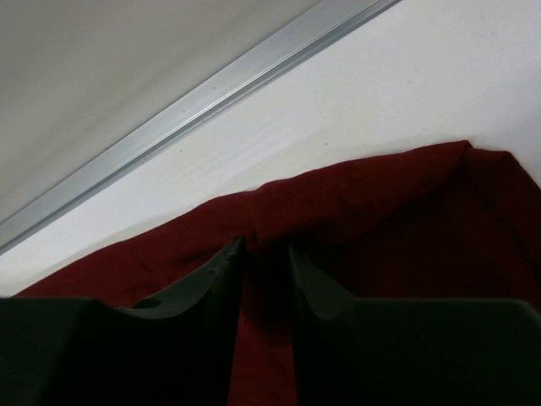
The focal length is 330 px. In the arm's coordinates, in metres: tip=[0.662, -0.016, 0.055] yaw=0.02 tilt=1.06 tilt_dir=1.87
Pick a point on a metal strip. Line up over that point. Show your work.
Metal strip: at (331, 19)
Where the gripper would land: (265, 243)
Gap right in the picture ~ 0.023 m
Gap up in the picture ~ 0.124 m
Picture right, in the arm's axes = (cos(yaw), sin(yaw)) = (cos(0.02), sin(0.02)) = (1.000, 0.020)
Picture up, in the arm's axes = (-sin(yaw), cos(yaw)) = (-0.020, 1.000)
Move = gap right * picture right + gap up * picture up = 0.023 * (1.000, 0.020) + 0.124 * (-0.020, 1.000) = (0.021, 0.124) m
Goal = tip + move = (0.662, -0.016) + (0.021, 0.124) = (0.683, 0.108) m
Length of the move = sqrt(0.021**2 + 0.124**2) = 0.126 m
Lined up to begin with (within 0.02 m)? 0.126 >= 0.02, so no
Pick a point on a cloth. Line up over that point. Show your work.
Cloth: at (436, 220)
Where the gripper would land: (265, 243)
Gap right in the picture ~ 0.070 m
Gap up in the picture ~ 0.010 m
Picture right, in the arm's axes = (cos(yaw), sin(yaw)) = (cos(0.02), sin(0.02)) = (1.000, 0.020)
Picture up, in the arm's axes = (-sin(yaw), cos(yaw)) = (-0.020, 1.000)
Move = gap right * picture right + gap up * picture up = 0.070 * (1.000, 0.020) + 0.010 * (-0.020, 1.000) = (0.070, 0.011) m
Goal = tip + move = (0.662, -0.016) + (0.070, 0.011) = (0.732, -0.005) m
Length of the move = sqrt(0.070**2 + 0.011**2) = 0.071 m
Lined up to begin with (within 0.02 m)? 0.071 >= 0.02, so no
